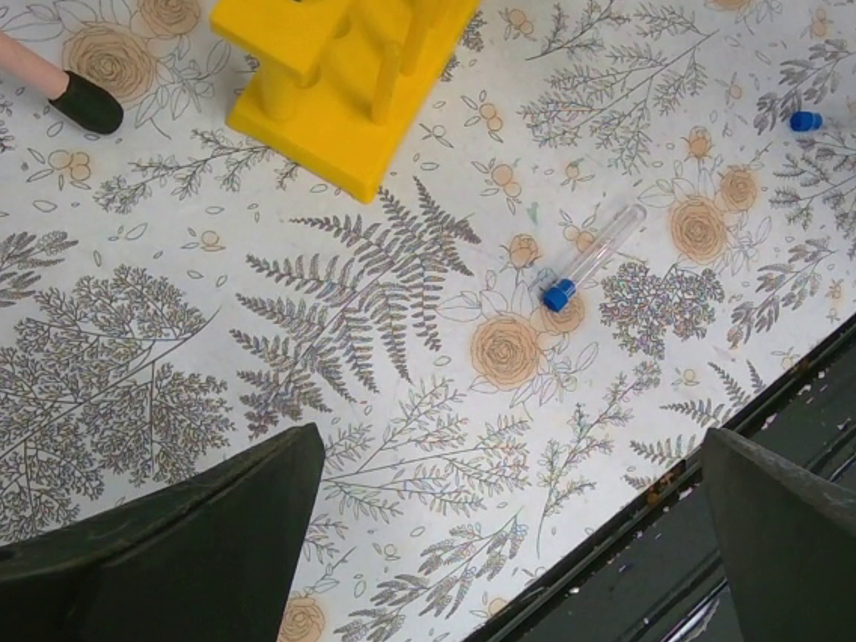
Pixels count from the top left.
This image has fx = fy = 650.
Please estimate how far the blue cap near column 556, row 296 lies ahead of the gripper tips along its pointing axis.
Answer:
Roughly 17.4 centimetres
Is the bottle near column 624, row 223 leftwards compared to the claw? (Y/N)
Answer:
N
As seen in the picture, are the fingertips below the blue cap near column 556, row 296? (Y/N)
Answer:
Y
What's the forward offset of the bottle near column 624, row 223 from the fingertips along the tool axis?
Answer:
Roughly 22.7 centimetres
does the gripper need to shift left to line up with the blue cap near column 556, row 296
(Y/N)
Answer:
N
